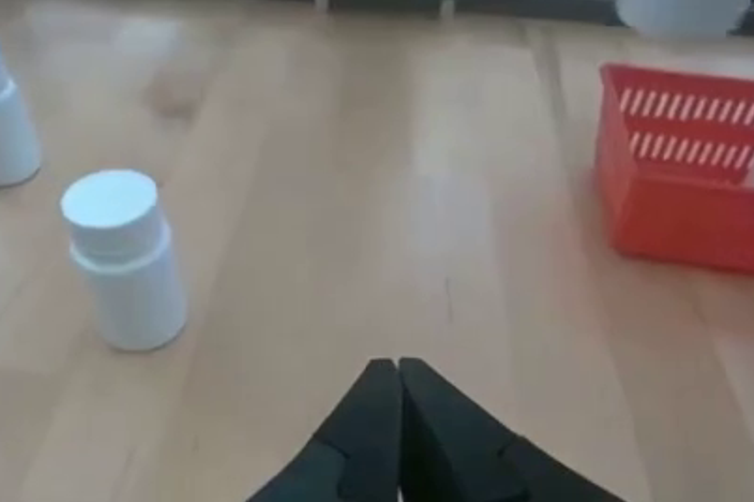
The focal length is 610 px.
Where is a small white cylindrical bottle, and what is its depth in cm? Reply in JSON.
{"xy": [120, 236], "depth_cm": 22.8}
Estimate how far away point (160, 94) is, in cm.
42.7
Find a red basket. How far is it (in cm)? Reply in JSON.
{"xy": [687, 124], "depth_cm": 35.9}
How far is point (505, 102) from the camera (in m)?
0.44
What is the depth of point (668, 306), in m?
0.30
